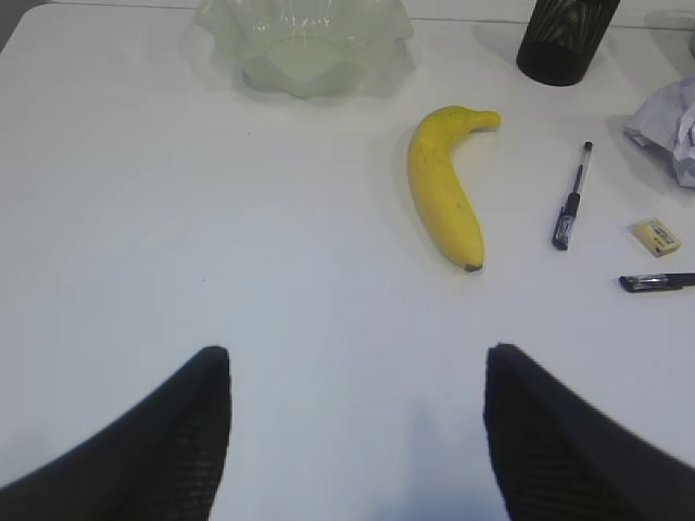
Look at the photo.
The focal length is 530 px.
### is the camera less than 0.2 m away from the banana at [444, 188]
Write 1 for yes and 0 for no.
0

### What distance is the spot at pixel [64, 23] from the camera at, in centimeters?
60.7 cm

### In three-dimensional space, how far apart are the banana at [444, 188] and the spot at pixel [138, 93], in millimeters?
324 mm

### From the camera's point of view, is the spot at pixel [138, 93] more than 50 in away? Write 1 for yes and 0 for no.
0

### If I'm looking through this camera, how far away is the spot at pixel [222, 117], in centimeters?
52.6 cm

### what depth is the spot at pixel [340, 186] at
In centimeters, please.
48.0 cm

